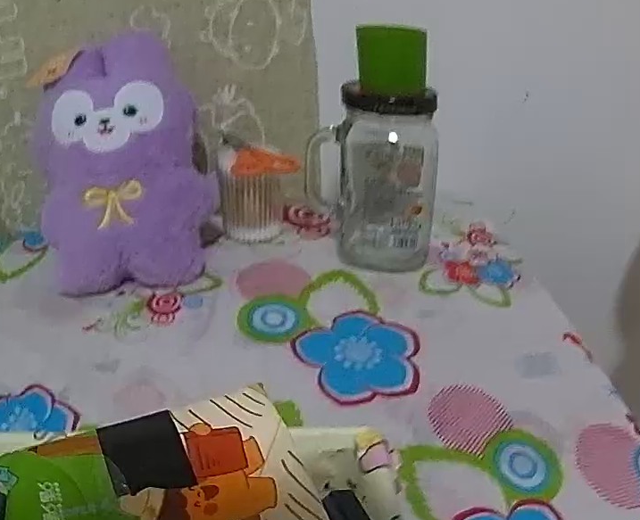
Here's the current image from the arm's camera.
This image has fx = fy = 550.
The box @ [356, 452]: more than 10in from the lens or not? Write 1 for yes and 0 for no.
0
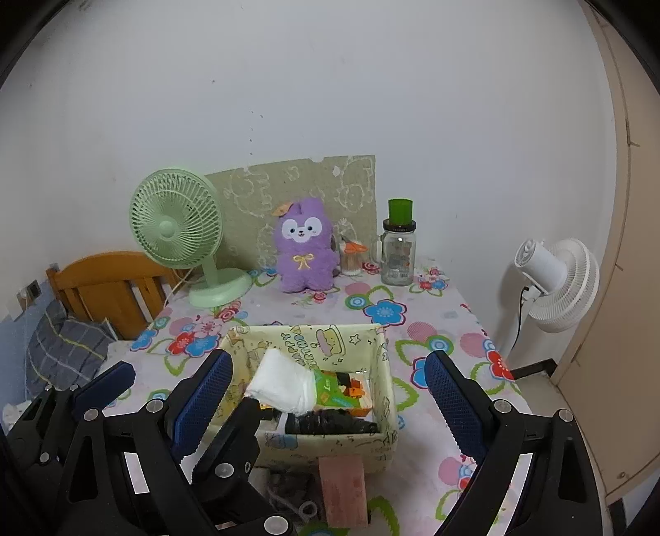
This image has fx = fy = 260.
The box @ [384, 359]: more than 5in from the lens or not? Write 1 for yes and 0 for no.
1
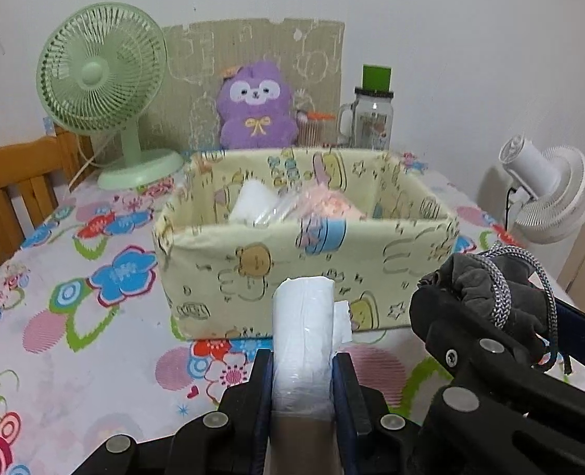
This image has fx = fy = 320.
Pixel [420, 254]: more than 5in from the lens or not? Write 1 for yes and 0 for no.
1
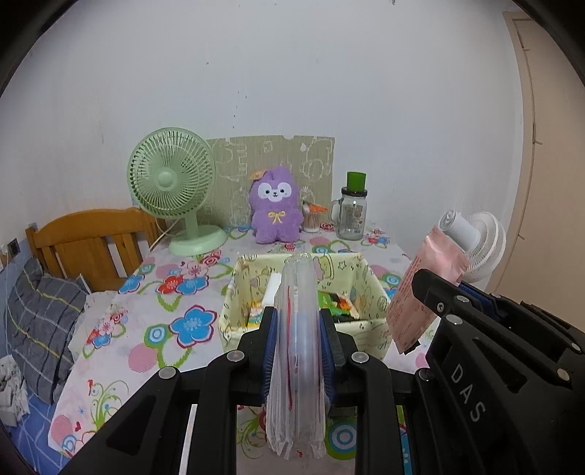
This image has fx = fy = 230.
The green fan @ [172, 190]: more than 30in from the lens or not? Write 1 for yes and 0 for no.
0
